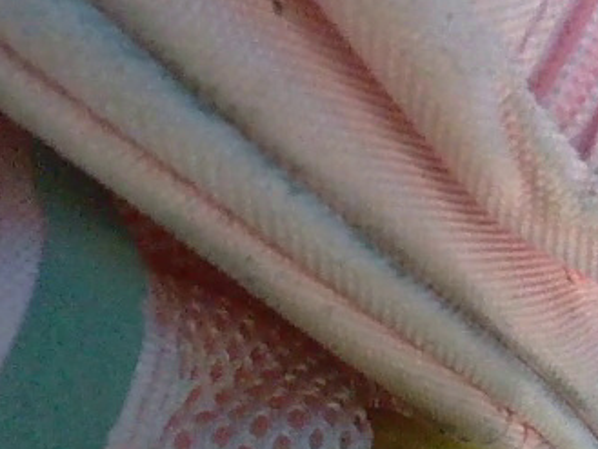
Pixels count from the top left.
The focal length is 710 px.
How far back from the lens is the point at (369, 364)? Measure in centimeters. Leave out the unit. 7.1
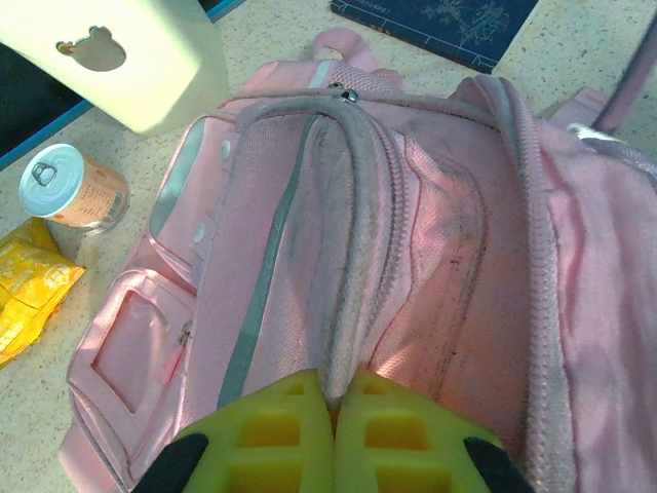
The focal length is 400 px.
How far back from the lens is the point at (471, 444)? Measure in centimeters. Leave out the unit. 6.0
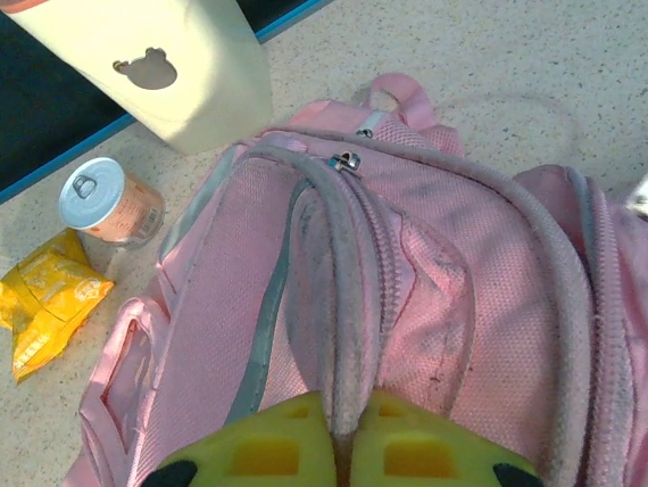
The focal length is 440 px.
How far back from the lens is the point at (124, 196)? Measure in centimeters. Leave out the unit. 41.9
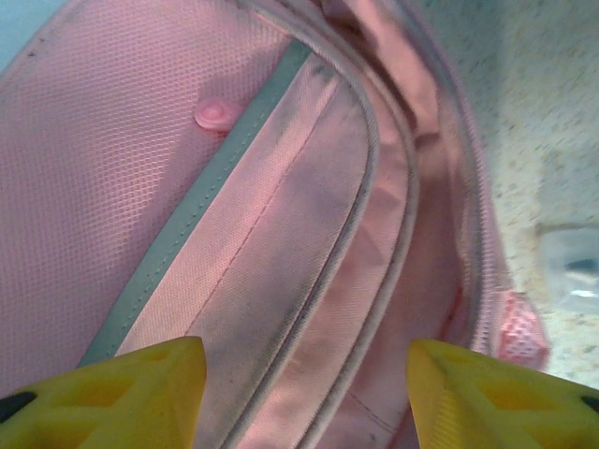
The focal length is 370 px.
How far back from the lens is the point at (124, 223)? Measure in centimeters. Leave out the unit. 13.4
